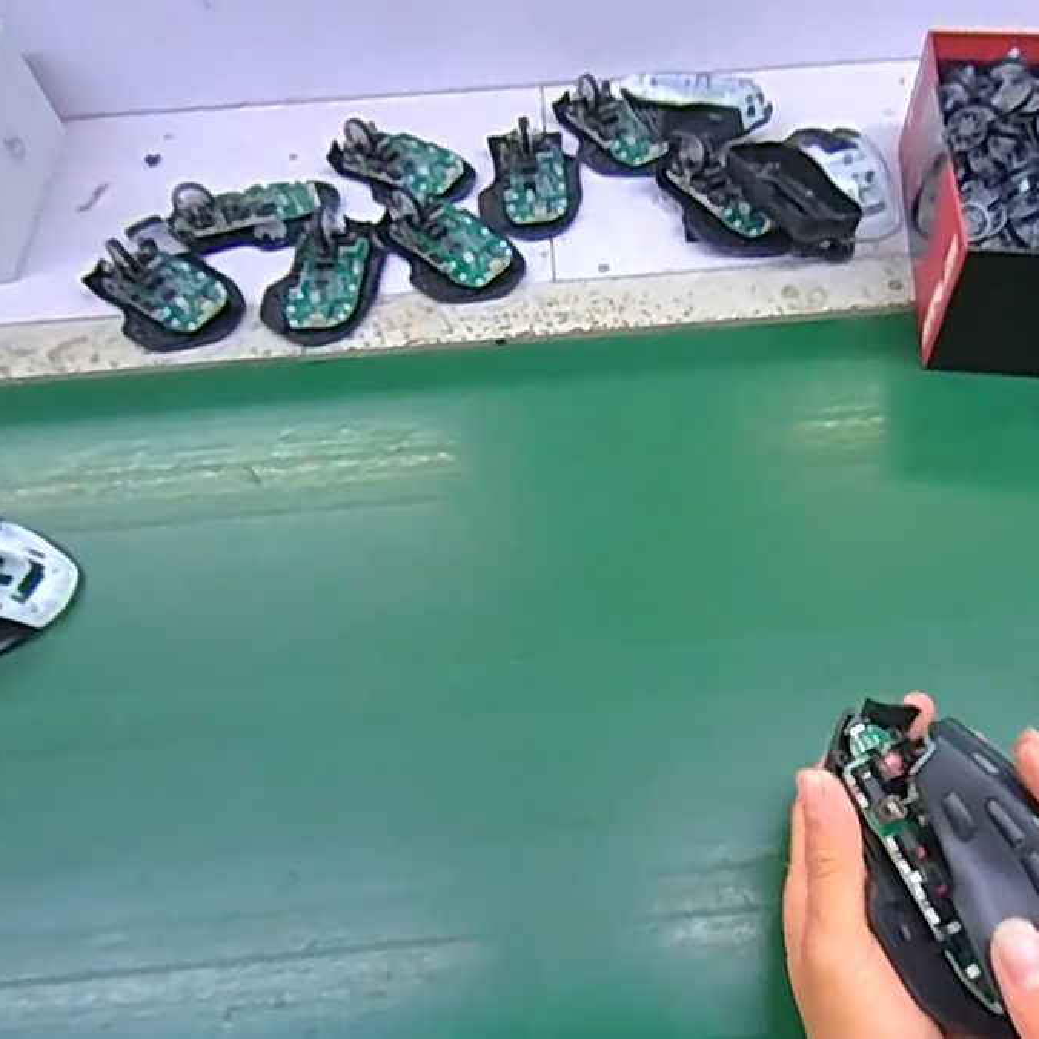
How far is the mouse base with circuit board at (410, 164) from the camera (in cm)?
65.1
